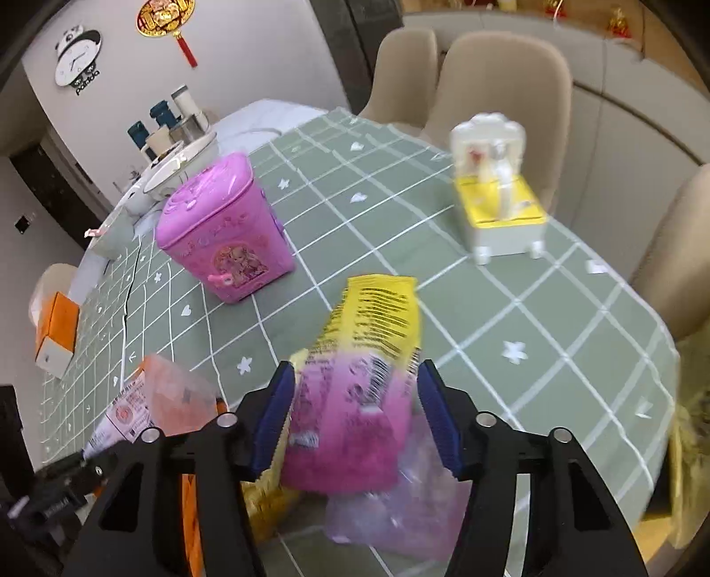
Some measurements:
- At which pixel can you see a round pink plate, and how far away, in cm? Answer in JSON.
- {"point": null, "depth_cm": null}
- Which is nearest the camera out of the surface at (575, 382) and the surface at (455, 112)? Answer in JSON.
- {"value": "surface at (575, 382)"}
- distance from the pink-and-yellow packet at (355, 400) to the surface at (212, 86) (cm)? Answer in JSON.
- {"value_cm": 192.1}
